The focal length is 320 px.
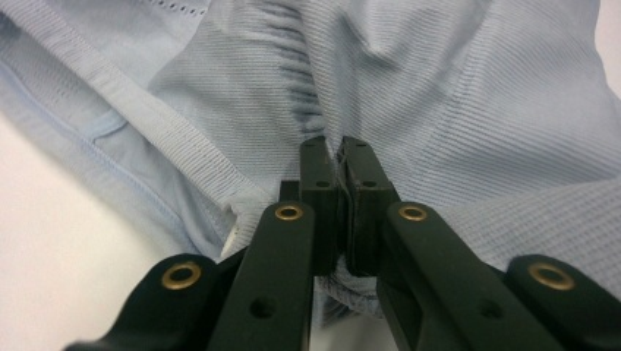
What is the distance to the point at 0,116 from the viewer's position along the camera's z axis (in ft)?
0.451

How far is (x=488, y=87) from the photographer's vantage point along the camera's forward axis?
108 mm

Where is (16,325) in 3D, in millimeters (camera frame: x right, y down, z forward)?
(-95, 48, 102)

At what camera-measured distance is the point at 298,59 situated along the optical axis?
10.6 cm

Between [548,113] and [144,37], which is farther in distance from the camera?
[144,37]

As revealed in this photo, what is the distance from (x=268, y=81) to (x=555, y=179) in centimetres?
9.9

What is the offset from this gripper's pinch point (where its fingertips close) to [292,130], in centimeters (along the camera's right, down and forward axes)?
(-1.1, -1.0, -0.2)

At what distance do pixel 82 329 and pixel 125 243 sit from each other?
0.029m

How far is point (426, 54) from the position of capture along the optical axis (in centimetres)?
11.0

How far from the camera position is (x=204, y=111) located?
11.5 cm

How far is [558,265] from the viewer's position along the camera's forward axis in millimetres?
61

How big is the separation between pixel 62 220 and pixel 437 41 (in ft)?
0.498

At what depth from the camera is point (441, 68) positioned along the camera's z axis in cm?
10.9

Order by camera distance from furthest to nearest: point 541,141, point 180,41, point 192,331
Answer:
1. point 180,41
2. point 541,141
3. point 192,331

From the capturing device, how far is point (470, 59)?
0.111 meters

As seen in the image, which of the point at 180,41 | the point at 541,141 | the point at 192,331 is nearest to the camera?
the point at 192,331

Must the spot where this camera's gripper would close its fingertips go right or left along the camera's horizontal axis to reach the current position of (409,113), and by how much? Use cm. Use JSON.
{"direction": "right", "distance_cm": 2.9}

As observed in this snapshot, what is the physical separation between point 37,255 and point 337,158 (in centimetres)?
11.2

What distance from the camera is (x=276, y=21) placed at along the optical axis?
10.6 cm

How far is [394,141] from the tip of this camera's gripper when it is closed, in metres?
0.025

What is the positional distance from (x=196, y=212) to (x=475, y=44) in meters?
0.114

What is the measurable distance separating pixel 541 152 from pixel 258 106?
93mm

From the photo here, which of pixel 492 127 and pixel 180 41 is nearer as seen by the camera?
pixel 492 127

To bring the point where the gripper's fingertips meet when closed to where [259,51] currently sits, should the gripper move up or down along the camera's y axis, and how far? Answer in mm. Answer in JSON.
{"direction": "up", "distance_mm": 37}

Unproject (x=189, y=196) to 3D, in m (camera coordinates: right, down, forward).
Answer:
(-0.040, 0.007, 0.106)

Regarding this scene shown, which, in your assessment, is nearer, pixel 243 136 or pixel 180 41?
pixel 243 136

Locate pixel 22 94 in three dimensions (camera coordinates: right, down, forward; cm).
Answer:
(-11.5, -3.3, 12.7)
